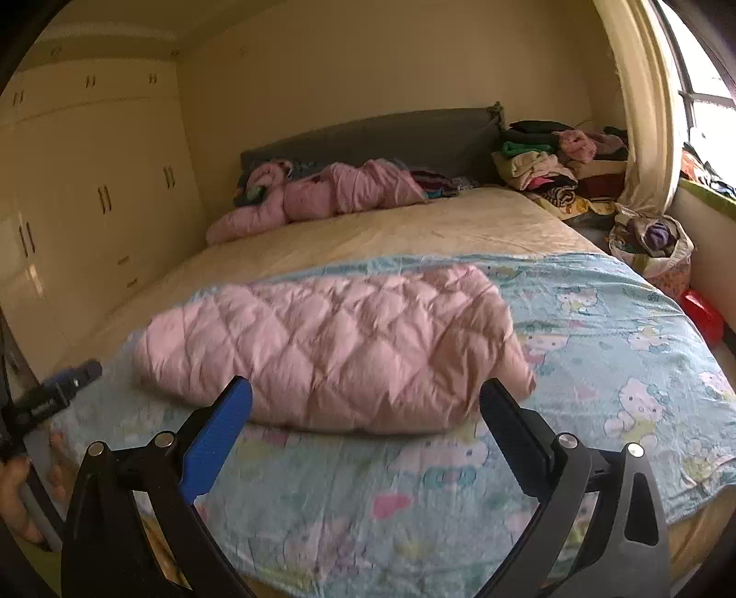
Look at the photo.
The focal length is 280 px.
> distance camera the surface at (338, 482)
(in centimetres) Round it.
24 cm or so.
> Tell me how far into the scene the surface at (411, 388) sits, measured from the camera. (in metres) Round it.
I'd say 0.26 m.
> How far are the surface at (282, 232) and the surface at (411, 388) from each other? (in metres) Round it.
That's roughly 1.37 m.
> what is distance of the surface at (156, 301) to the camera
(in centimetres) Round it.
89 cm or so.
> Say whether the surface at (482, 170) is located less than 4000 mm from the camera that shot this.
Yes.
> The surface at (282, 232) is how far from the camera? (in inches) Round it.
About 57 in from the camera.
